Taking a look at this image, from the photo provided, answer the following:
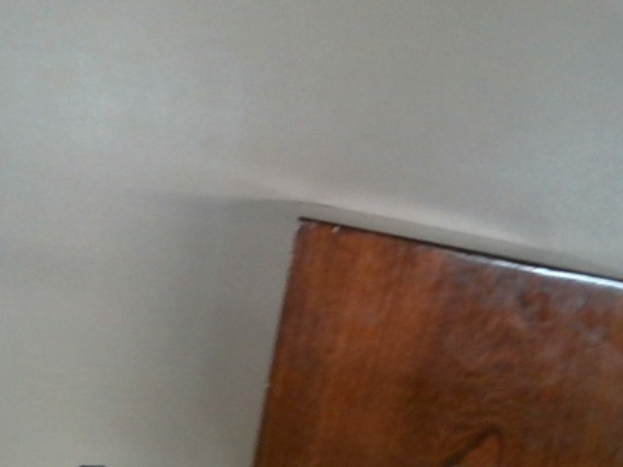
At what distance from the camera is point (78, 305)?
581 millimetres

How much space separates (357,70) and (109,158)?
0.852 ft

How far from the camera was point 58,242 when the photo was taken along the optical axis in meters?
0.575

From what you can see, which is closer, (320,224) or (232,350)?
(320,224)

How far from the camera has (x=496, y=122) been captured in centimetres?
56.3

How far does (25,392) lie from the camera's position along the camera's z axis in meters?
0.590

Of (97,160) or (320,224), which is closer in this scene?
(320,224)

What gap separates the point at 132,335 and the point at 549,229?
445 mm

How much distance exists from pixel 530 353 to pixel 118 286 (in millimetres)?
407

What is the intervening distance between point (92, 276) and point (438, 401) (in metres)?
0.382

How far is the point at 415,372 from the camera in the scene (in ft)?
1.209

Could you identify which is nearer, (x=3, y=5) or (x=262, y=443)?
(x=262, y=443)

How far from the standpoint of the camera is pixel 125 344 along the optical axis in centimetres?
58.5

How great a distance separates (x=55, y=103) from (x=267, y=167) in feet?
0.713

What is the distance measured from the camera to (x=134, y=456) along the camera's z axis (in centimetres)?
59.7

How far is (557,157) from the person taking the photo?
0.566m

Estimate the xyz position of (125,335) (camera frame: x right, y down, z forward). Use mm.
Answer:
(-197, 108, 584)

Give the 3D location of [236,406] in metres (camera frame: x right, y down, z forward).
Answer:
(-0.080, 0.187, 0.591)

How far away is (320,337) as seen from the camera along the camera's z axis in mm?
366

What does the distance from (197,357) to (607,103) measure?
48.5cm

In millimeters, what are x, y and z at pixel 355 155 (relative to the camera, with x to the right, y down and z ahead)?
(44, -76, 566)
